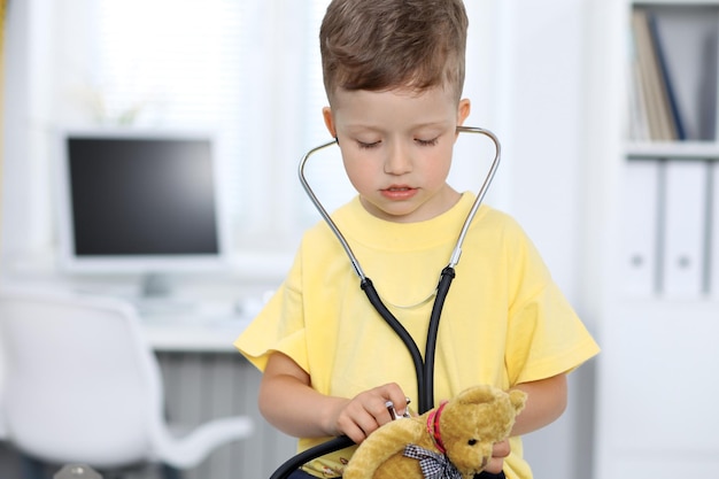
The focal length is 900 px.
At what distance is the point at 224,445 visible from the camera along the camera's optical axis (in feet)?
9.87

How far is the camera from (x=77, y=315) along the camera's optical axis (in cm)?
203

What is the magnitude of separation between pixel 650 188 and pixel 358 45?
1712 mm

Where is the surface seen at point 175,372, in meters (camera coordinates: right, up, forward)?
(-0.62, -0.45, 3.00)

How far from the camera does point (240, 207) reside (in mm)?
3258

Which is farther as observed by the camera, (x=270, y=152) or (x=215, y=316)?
(x=270, y=152)

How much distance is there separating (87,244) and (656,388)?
1689 millimetres

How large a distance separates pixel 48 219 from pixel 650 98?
211cm

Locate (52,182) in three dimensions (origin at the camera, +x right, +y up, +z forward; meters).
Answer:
(-1.11, 0.21, 3.22)

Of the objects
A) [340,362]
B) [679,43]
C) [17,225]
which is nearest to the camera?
[340,362]

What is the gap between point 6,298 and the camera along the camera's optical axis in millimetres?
2113

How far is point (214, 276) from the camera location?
2.94m

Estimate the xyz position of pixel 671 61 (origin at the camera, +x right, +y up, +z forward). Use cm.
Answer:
(87, 50, 251)

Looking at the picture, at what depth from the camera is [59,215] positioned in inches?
105

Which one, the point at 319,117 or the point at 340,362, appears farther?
the point at 319,117

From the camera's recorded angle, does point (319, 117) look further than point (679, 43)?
Yes

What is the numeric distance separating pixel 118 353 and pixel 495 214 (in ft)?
4.31

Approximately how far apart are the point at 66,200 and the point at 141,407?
2.82ft

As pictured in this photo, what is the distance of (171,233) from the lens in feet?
9.02

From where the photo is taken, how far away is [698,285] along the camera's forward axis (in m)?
2.36

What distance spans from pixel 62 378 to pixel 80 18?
1.60 meters

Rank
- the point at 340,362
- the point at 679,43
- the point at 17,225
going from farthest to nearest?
the point at 17,225
the point at 679,43
the point at 340,362

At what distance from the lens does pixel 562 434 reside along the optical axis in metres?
2.65
